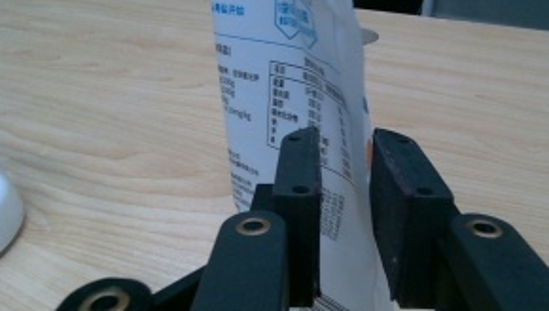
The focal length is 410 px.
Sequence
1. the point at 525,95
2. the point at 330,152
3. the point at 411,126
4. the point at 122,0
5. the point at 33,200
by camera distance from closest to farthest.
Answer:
the point at 330,152, the point at 33,200, the point at 411,126, the point at 525,95, the point at 122,0

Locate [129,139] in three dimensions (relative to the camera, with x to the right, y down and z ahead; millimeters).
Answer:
(-100, -11, 298)

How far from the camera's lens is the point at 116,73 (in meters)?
0.386

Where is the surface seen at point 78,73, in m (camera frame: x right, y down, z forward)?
(-0.177, -0.075, 0.390)

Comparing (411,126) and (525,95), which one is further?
(525,95)

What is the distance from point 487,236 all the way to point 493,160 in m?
0.212

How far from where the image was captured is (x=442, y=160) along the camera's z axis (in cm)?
25.4

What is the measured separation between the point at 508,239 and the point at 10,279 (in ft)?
0.731

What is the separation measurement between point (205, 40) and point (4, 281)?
0.294 m

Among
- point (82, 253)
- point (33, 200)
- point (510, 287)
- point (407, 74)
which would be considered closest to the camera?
point (510, 287)

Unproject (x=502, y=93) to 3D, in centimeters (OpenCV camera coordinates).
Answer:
(18.2, -4.9, 31.3)

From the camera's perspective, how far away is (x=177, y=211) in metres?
0.237

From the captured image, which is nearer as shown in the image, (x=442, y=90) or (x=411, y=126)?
(x=411, y=126)

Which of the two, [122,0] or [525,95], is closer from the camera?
[525,95]

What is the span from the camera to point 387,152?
8.9cm

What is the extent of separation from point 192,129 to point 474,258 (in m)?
0.259

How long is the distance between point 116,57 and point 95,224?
22.9 cm

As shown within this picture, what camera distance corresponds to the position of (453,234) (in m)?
0.068

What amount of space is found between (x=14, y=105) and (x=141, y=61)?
0.360 feet

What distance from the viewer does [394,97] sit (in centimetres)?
31.8

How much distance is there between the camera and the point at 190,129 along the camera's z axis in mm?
302

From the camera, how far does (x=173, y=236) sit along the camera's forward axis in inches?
8.73

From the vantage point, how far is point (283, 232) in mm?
69
